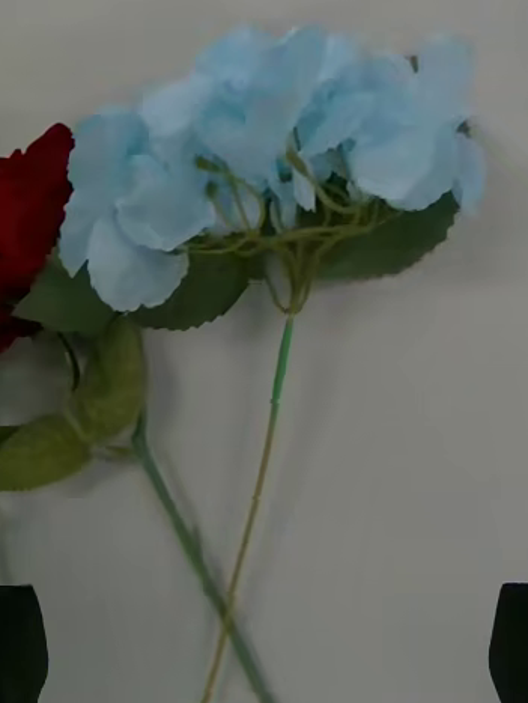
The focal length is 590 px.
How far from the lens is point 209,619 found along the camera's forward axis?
11.90 inches

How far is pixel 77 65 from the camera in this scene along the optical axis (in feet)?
0.922

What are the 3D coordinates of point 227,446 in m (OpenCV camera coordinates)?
(-0.018, 0.045, 0.290)

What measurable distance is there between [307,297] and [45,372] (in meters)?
0.140

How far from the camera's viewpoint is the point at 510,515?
272 mm

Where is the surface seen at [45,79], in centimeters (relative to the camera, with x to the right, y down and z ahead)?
(-11.0, -13.7, 28.4)

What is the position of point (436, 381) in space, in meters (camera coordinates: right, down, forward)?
(0.078, 0.013, 0.270)

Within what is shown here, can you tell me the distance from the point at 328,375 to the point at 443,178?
0.365 ft

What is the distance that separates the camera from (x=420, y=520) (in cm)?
27.9

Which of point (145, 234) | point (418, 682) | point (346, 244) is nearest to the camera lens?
point (145, 234)

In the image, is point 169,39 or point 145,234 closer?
point 145,234

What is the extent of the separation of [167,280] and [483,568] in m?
0.192

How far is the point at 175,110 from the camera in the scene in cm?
18.1

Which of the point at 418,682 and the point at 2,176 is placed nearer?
the point at 2,176

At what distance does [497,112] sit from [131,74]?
17.1 centimetres

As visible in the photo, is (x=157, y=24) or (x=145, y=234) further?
(x=157, y=24)

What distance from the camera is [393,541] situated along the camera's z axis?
28.2 centimetres

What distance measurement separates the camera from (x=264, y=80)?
175 mm

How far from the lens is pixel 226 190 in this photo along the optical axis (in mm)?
205

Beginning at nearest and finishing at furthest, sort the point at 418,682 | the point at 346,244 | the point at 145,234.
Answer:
1. the point at 145,234
2. the point at 346,244
3. the point at 418,682

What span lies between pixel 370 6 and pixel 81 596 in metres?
0.321

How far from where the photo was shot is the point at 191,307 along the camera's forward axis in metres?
0.276

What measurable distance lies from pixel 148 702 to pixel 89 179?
26.5cm
